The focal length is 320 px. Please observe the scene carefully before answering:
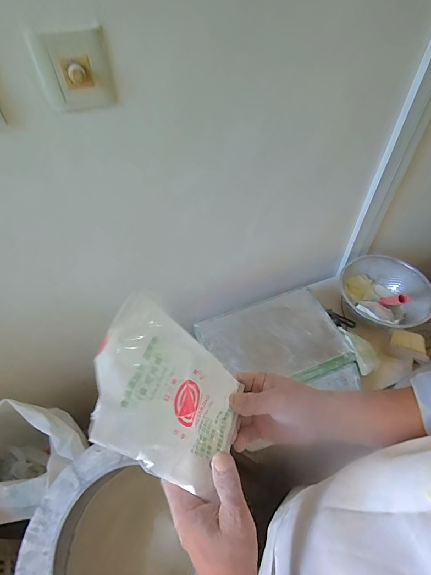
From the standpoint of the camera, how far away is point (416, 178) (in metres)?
1.343

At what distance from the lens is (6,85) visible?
0.407m

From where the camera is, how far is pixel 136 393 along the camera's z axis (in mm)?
272

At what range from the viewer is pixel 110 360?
0.871 ft

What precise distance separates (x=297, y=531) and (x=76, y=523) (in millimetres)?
564

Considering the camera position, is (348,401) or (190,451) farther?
(348,401)

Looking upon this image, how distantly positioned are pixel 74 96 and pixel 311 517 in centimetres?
57.2

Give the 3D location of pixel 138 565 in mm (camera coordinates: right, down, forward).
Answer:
(-147, 534, 620)

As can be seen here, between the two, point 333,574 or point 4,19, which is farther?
point 4,19

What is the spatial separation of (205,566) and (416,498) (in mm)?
174

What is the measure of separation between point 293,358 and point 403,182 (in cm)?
101.5

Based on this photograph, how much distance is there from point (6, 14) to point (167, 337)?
1.333ft

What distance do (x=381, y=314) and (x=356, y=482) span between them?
2.266ft

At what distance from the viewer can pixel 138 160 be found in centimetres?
71.8

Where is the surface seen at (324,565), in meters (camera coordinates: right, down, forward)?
(0.083, 0.213, 0.248)

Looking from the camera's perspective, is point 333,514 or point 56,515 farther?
point 56,515

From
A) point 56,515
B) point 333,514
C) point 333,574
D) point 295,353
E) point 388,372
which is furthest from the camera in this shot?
point 388,372

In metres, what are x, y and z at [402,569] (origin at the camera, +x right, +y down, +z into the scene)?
(0.112, 0.169, 0.194)

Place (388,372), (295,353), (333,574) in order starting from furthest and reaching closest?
(388,372)
(295,353)
(333,574)

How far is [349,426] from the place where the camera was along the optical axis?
0.354 metres

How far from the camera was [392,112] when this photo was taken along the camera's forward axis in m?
0.868

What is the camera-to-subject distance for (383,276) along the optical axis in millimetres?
964

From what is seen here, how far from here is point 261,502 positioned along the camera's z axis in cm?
117.6
